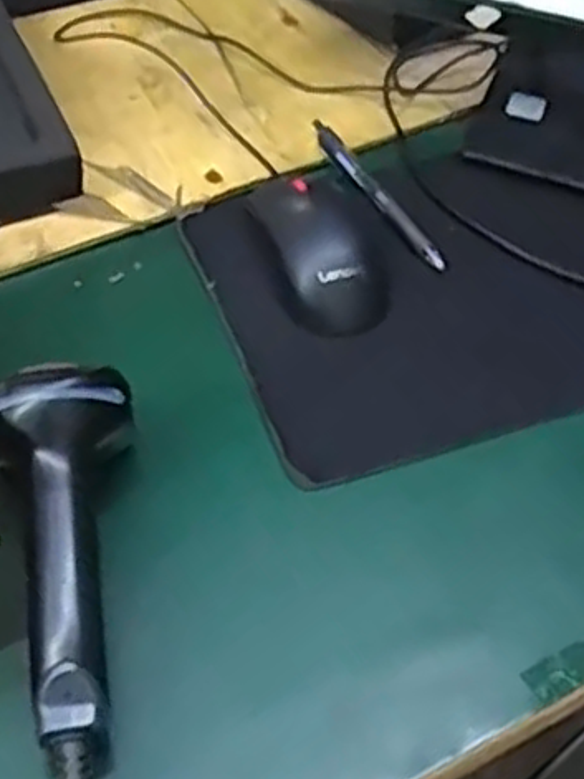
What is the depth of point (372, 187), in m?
0.619
